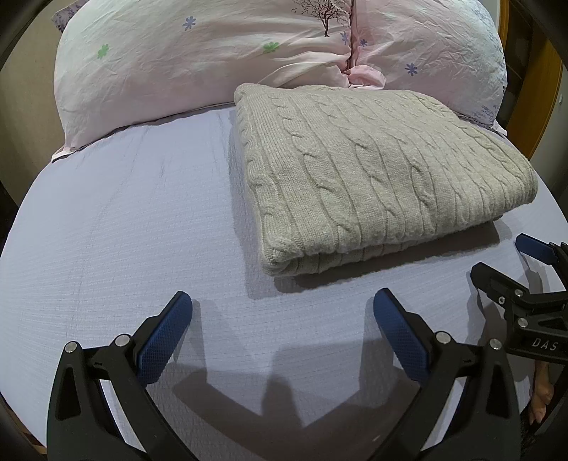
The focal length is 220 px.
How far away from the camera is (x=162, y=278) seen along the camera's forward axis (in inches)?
4.66

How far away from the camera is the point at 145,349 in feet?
0.204

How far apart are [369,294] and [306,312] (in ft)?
0.122

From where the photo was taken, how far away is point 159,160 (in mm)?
190

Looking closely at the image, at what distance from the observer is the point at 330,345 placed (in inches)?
3.83

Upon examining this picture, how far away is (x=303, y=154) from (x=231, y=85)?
0.234m

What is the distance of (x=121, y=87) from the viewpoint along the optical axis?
20.8 centimetres

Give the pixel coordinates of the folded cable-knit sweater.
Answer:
(373, 170)

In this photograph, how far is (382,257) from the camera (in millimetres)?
125

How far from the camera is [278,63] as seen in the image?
23.7 cm

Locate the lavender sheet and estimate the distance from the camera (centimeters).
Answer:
[117,220], 14.6 centimeters

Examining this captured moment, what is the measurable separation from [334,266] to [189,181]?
13.2 cm

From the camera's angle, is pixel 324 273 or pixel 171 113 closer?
pixel 324 273

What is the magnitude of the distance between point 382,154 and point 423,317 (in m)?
0.098

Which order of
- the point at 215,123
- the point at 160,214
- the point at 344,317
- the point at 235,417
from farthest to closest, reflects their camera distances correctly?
the point at 215,123, the point at 160,214, the point at 344,317, the point at 235,417

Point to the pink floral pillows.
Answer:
[199,53]

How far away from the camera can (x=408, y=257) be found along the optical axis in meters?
0.123

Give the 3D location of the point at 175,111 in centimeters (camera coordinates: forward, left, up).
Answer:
(26.4, 15.5, 18.5)

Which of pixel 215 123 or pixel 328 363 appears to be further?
pixel 215 123

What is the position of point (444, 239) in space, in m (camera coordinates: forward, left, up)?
(0.130, -0.124, -0.003)
